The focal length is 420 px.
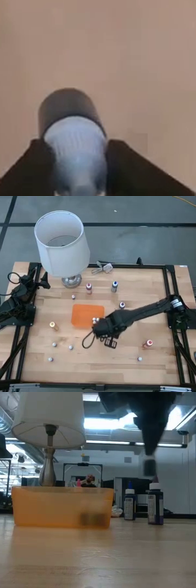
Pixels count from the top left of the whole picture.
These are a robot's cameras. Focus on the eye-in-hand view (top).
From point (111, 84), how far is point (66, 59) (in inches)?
1.09

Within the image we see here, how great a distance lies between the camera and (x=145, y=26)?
218mm

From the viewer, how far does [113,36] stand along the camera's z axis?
216 millimetres

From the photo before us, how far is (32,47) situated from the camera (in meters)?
0.211

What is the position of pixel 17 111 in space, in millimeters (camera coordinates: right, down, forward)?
(-43, 7, 220)

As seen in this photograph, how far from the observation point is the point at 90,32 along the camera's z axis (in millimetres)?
214

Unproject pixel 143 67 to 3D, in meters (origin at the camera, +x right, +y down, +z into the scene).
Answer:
(0.022, -0.016, 0.225)

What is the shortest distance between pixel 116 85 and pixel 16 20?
2.45 inches

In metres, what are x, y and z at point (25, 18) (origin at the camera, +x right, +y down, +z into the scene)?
(-0.036, -0.039, 0.206)

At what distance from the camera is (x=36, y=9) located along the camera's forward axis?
0.674 ft

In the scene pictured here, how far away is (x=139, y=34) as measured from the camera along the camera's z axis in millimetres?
219

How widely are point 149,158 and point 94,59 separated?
66mm

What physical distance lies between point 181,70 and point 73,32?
6.0 cm

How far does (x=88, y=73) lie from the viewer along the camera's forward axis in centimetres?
22.0

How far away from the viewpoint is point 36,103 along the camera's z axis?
0.221m

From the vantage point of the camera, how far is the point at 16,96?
218 millimetres
